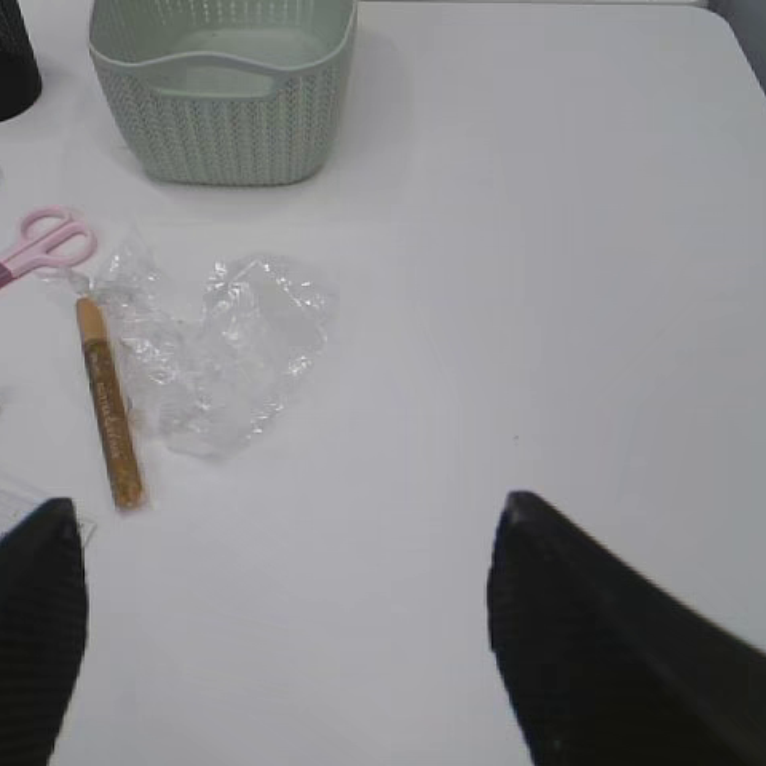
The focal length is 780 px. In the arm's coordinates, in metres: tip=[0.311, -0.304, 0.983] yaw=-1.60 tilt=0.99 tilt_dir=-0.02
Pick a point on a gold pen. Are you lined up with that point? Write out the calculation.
Gold pen: at (114, 423)
Where the gripper would land if it went straight down: (284, 722)
Offset right in the image ≈ -0.081 m
Offset up in the image ≈ 0.134 m
Image right, in the arm's axes = (cos(yaw), sin(yaw)) = (cos(-1.60), sin(-1.60)) = (-0.029, -1.000)
Image up, in the arm's axes = (-sin(yaw), cos(yaw)) = (1.000, -0.029)
Move = offset right × image right + offset up × image up = -0.081 × (-0.029, -1.000) + 0.134 × (1.000, -0.029) = (0.136, 0.077) m
Target = tip + move = (0.311, -0.304) + (0.136, 0.077) = (0.447, -0.227) m
Length of the move = √(0.136² + 0.077²) = 0.156 m
Lined up (within 0.02 m)? 0.156 ≥ 0.02, so no
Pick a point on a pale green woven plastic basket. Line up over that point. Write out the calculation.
Pale green woven plastic basket: at (222, 88)
Where the gripper would land if it went straight down: (284, 722)
Offset right in the image ≈ -0.028 m
Offset up in the image ≈ 0.309 m
Image right, in the arm's axes = (cos(yaw), sin(yaw)) = (cos(-1.60), sin(-1.60)) = (-0.029, -1.000)
Image up, in the arm's axes = (-sin(yaw), cos(yaw)) = (1.000, -0.029)
Move = offset right × image right + offset up × image up = -0.028 × (-0.029, -1.000) + 0.309 × (1.000, -0.029) = (0.310, 0.019) m
Target = tip + move = (0.311, -0.304) + (0.310, 0.019) = (0.621, -0.285) m
Length of the move = √(0.310² + 0.019²) = 0.311 m
Lined up before the move (within 0.02 m)? 0.311 ≥ 0.02, so no
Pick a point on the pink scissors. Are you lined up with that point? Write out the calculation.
Pink scissors: at (31, 254)
Where the gripper would land if it went straight down: (284, 722)
Offset right in the image ≈ -0.145 m
Offset up in the image ≈ 0.256 m
Image right, in the arm's axes = (cos(yaw), sin(yaw)) = (cos(-1.60), sin(-1.60)) = (-0.029, -1.000)
Image up, in the arm's axes = (-sin(yaw), cos(yaw)) = (1.000, -0.029)
Move = offset right × image right + offset up × image up = -0.145 × (-0.029, -1.000) + 0.256 × (1.000, -0.029) = (0.260, 0.138) m
Target = tip + move = (0.311, -0.304) + (0.260, 0.138) = (0.571, -0.166) m
Length of the move = √(0.260² + 0.138²) = 0.294 m
Lined up (within 0.02 m)? 0.294 ≥ 0.02, so no
